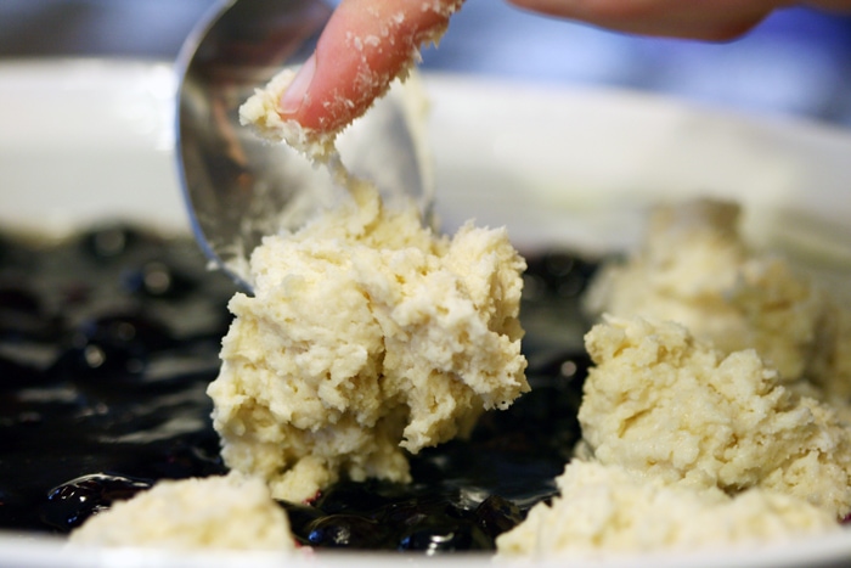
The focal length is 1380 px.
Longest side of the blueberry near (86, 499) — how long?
About 16 mm
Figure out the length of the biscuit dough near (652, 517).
About 42 mm
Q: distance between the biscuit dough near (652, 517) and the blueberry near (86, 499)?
About 83 mm
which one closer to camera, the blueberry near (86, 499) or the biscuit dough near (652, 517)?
The biscuit dough
